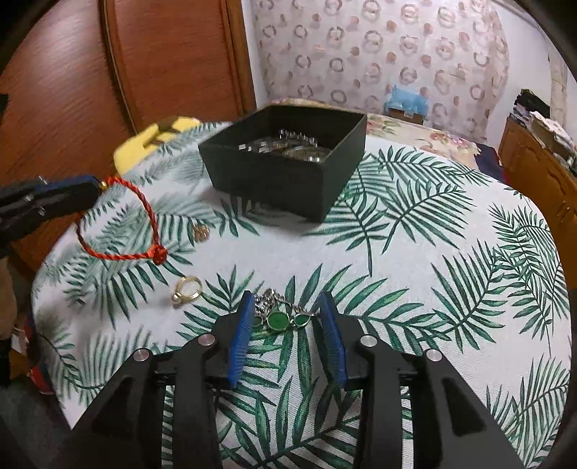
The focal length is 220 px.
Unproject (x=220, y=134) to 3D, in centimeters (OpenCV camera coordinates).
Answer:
(-6.9, -11.3, 20.3)

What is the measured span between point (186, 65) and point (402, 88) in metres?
1.68

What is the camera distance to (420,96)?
4.328 ft

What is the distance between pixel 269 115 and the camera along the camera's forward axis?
25.2 centimetres

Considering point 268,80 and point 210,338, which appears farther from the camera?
point 268,80

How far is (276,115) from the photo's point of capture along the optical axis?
25.2cm

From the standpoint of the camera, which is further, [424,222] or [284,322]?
[424,222]

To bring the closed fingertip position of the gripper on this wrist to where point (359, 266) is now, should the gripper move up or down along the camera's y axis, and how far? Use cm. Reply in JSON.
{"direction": "up", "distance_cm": 2.0}

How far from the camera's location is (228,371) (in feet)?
0.22

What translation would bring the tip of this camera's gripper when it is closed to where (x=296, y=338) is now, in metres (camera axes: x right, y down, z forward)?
(0.005, 0.020, -0.005)

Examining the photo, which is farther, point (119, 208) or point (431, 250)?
point (119, 208)

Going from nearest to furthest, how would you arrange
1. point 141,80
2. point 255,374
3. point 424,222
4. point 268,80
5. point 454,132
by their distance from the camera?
point 255,374
point 424,222
point 141,80
point 454,132
point 268,80

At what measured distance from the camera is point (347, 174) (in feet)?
0.66

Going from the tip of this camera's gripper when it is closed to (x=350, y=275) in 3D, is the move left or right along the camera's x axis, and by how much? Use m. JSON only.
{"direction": "right", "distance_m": 0.042}

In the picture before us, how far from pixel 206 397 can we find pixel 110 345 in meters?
0.14

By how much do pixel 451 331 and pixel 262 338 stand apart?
0.410 ft

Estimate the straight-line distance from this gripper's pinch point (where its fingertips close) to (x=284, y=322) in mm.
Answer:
11

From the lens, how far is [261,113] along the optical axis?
24.1cm

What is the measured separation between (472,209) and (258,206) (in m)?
0.22

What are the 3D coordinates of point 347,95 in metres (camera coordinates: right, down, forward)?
(0.548, -1.348, 1.649)

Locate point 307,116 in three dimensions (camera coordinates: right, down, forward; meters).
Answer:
(0.024, -0.152, 0.234)

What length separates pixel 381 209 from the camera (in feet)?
0.61

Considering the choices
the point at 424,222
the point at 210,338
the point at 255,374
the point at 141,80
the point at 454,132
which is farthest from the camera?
the point at 454,132

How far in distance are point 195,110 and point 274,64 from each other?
136.1 cm

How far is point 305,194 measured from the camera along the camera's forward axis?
0.541ft

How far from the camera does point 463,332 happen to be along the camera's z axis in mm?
106

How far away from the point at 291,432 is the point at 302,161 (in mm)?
166
